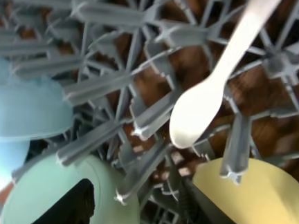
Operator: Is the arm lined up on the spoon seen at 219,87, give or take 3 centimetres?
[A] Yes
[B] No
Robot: B
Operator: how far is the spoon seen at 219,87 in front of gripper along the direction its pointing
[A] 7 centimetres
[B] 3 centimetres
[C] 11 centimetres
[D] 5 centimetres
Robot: A
